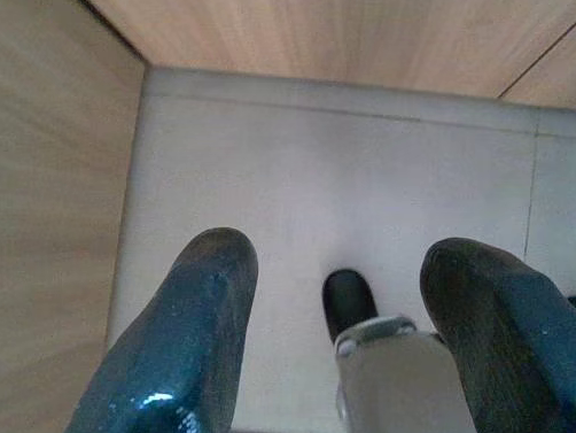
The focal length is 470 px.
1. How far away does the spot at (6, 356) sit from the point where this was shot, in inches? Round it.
19 in
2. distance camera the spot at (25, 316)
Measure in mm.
496 mm
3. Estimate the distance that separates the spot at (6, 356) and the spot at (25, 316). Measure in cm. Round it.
4 cm
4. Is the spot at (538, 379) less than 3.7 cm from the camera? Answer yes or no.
no
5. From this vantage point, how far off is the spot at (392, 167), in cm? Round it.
66 cm
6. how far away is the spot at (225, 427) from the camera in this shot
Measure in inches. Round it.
3 in
